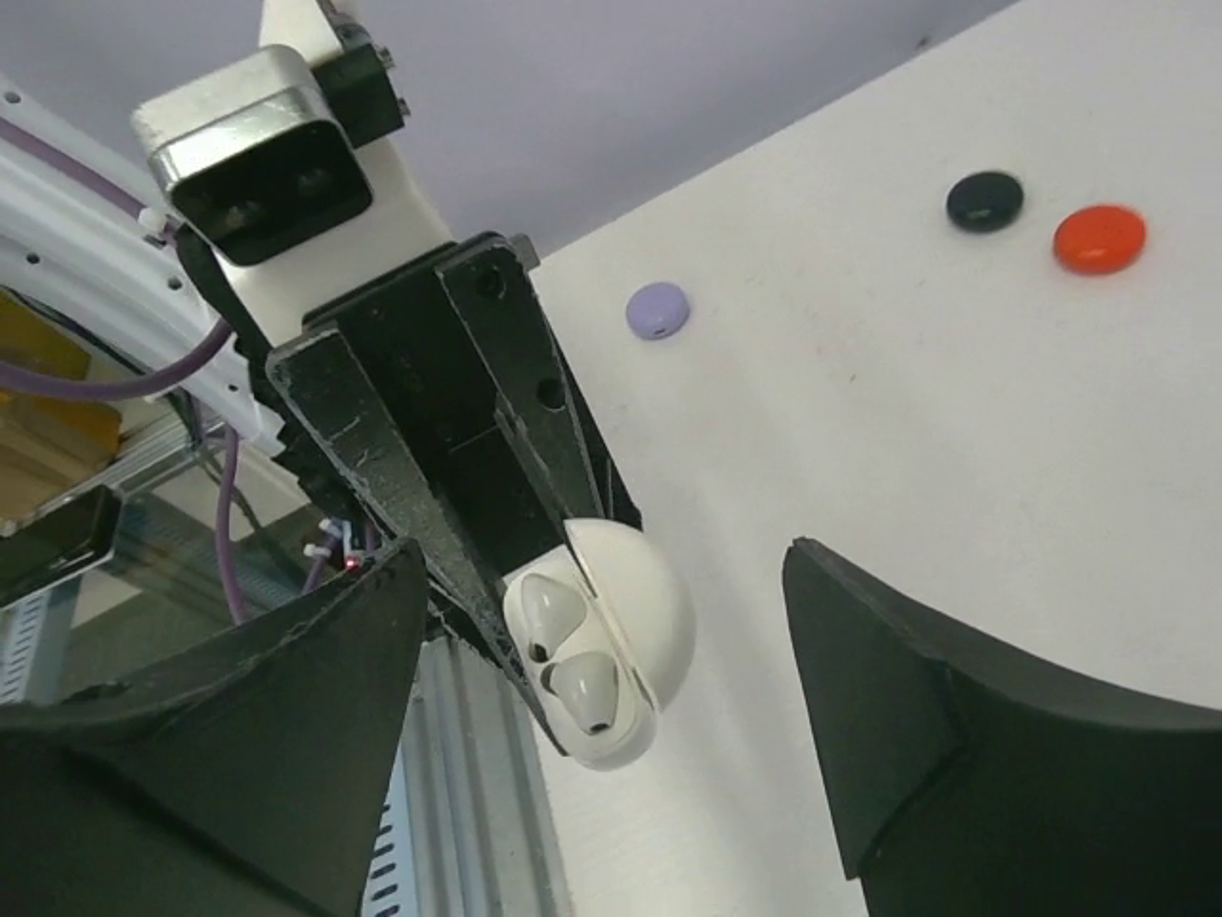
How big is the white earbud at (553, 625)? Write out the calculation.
Actual span: about 1.6 cm
Edges: (553, 579), (553, 654)
Apparent span = 654 - 579 = 75 px
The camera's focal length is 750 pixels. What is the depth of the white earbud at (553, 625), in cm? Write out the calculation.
Distance = focal length * actual span / apparent span = 750 * 1.6 / 75 = 16.0 cm
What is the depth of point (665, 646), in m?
0.148
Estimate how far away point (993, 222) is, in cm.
50.3
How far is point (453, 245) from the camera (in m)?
0.210
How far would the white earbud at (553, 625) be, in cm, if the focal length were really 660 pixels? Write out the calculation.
Distance = focal length * actual span / apparent span = 660 * 1.6 / 75 = 14.1 cm
